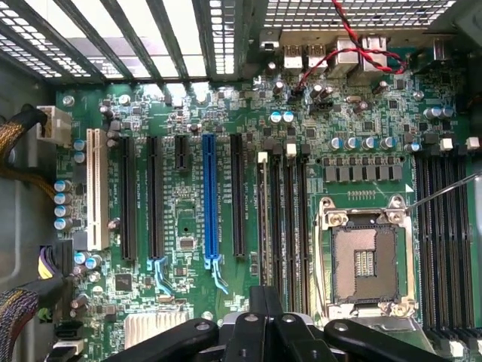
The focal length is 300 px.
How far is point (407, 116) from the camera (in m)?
0.233
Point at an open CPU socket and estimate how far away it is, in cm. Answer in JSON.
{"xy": [365, 260], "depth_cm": 22.7}
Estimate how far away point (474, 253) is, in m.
0.229
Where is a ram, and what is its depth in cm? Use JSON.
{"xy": [263, 219], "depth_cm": 22.5}
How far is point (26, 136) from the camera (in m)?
0.199
